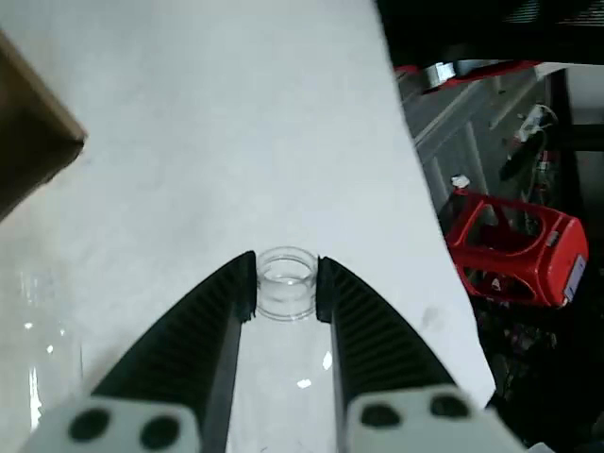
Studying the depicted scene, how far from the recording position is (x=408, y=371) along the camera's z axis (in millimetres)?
89

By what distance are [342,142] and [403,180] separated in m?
0.07

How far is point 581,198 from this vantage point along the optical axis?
79.96 inches

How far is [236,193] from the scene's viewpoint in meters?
0.26

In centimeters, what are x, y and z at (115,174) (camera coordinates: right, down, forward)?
(-9.9, -2.7, 21.6)

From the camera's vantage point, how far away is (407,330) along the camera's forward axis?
0.334 ft

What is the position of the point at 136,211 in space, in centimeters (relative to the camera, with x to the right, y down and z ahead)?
(-9.2, -0.8, 22.5)

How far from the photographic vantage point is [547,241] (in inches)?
52.65

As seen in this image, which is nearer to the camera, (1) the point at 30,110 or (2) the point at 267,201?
(1) the point at 30,110

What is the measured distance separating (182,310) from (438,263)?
31.0 cm

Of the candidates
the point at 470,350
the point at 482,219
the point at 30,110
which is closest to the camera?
the point at 30,110

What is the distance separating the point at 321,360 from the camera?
317 mm

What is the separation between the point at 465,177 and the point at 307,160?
1.37m

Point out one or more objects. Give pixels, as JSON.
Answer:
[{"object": "held bottle", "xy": [286, 294]}]

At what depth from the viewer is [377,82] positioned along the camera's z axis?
305mm

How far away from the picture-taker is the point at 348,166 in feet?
1.00

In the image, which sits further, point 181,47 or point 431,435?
point 181,47
